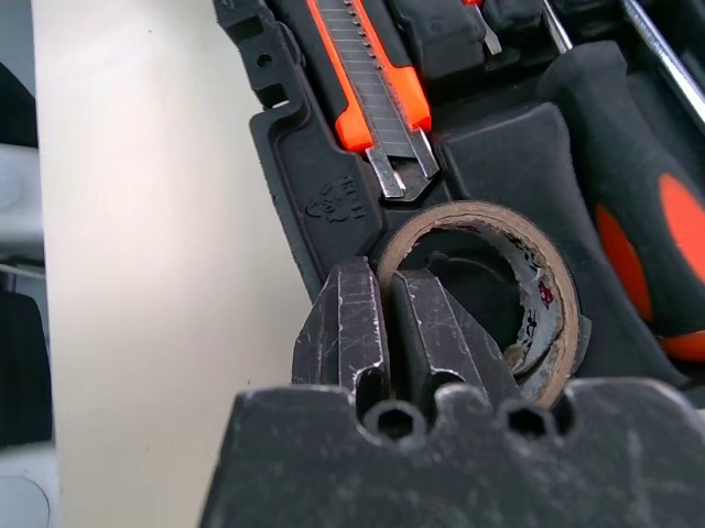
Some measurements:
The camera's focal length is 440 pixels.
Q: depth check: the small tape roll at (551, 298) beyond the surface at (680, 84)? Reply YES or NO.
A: NO.
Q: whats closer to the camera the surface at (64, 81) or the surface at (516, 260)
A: The surface at (516, 260).
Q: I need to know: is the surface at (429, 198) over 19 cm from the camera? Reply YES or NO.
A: NO.
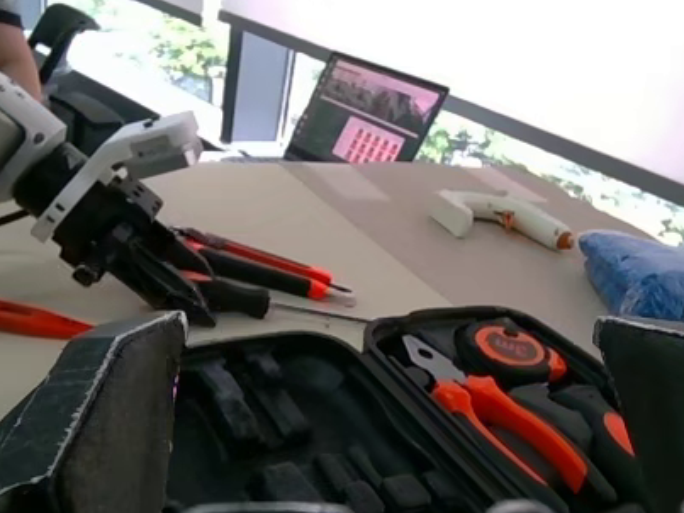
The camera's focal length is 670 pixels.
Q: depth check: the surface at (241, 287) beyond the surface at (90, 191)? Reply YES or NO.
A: YES.
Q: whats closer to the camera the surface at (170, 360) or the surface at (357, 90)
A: The surface at (170, 360).
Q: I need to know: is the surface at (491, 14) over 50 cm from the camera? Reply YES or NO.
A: YES.
